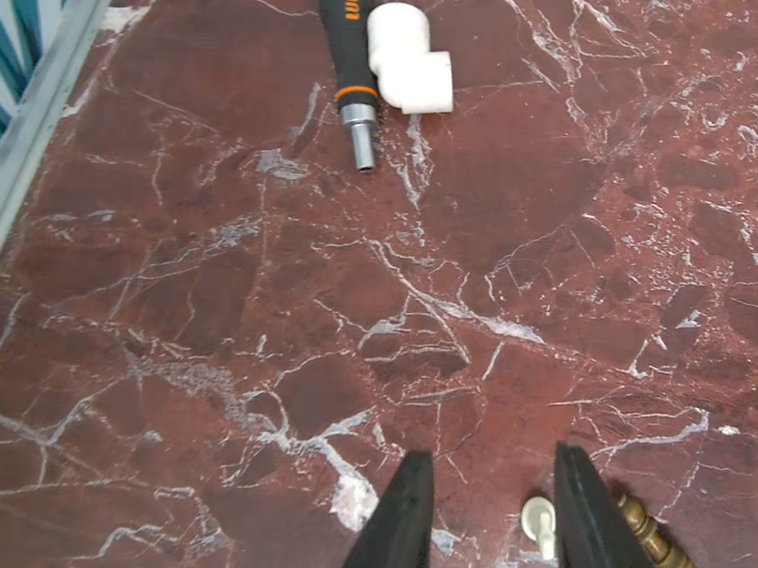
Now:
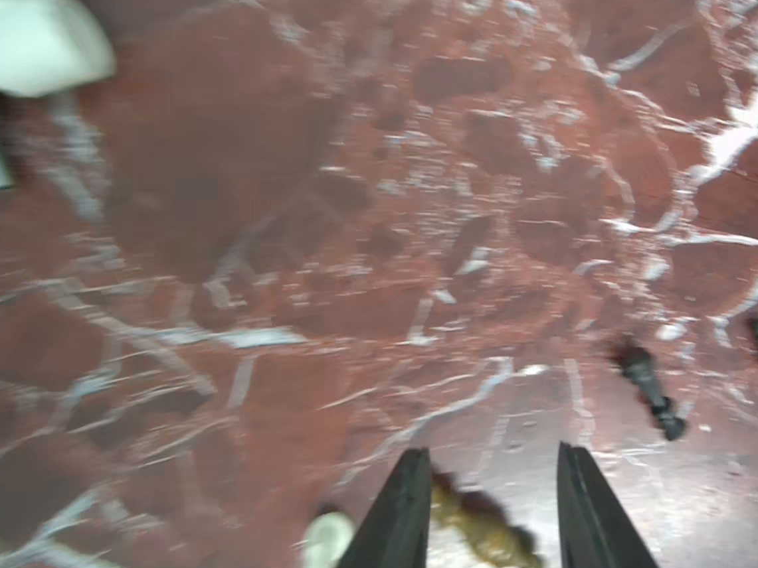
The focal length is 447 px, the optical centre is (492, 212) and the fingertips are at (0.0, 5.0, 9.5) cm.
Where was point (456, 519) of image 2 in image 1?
[650, 543]
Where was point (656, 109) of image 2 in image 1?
out of view
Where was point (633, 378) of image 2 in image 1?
out of view
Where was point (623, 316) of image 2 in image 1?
out of view
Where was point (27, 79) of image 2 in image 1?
[412, 103]
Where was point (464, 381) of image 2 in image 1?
[667, 420]
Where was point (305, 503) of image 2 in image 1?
[521, 482]
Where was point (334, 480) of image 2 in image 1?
[548, 470]
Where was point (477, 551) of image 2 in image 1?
out of view
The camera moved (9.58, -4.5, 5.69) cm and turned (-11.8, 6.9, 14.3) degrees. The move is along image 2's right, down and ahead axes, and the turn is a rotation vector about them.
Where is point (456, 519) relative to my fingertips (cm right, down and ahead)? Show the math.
Same point in image 1: (650, 543)
Lens distortion: small
Corrected for the turn = (650, 543) rotated by (11.8, -6.9, -14.3) degrees = (633, 375)
Disparity in x = 633 - 456 = 177 px
Pixels from centre = 633 - 492 = 141 px
Depth = (focal length * move right - pixels from centre * move ahead) / disparity = (447 * 9.58 - 141 * 5.69) / 177 = (4282.26 - 802.29) / 177 = 3479.97 / 177 = 19.7 cm
Right of the camera ≈ -1.6 cm
Down from the camera ≈ 12.7 cm
Offset = (right, down, depth) - fingertips = (-1.6, 12.7, 19.7) - (0.0, 5.0, 9.5) = (-1.6, 7.7, 10.2) cm
Between the fingers? no
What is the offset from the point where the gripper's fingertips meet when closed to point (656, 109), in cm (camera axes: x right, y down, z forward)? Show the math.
Same point in image 1: out of view, so can't triangulate
Depth by eye ≈ 24.2 cm
Right of the camera ≈ 8.9 cm
Down from the camera ≈ -5.2 cm
Offset = (right, down, depth) - fingertips = (8.9, -5.2, 24.2) - (0.0, 5.0, 9.5) = (8.9, -10.2, 14.7) cm
Between the fingers? no
